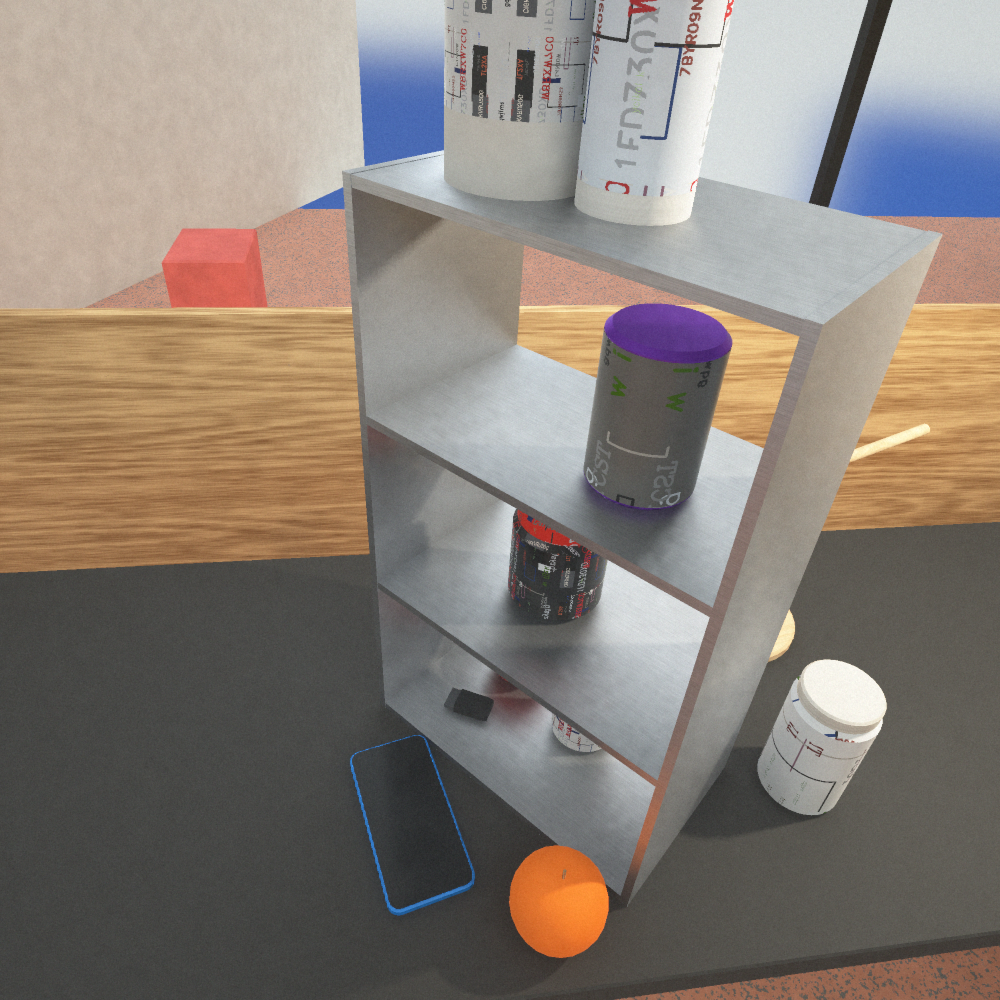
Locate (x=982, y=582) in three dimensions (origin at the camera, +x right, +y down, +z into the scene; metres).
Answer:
(0.617, 0.105, 0.951)

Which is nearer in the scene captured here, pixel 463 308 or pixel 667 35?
pixel 667 35

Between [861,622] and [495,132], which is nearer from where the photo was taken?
[495,132]

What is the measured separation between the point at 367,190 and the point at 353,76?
16.882ft

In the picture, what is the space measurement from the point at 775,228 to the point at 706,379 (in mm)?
87

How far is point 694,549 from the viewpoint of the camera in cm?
44.4

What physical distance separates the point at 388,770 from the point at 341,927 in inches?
5.32

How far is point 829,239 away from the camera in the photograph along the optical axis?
39.1 centimetres

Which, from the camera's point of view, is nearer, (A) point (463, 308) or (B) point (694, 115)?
(B) point (694, 115)

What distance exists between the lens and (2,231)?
2872 mm

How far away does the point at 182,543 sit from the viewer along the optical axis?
1091 mm

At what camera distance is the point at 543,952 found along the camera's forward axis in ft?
1.811

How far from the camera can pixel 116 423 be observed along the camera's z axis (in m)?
0.960

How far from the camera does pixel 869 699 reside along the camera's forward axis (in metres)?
0.619

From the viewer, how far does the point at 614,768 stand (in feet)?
2.301

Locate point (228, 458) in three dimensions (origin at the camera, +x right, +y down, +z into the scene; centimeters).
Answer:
(-37.0, -5.7, 101.5)

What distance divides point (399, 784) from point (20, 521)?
711 millimetres
